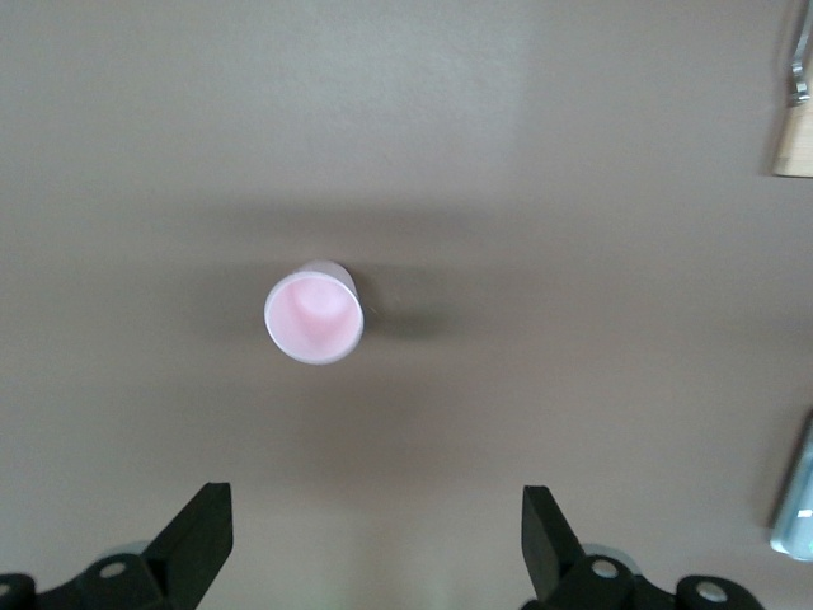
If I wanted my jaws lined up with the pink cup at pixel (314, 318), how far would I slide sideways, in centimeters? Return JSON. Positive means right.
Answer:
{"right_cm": -8.0}
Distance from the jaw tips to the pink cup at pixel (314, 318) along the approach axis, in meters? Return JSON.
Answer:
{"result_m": 0.299}
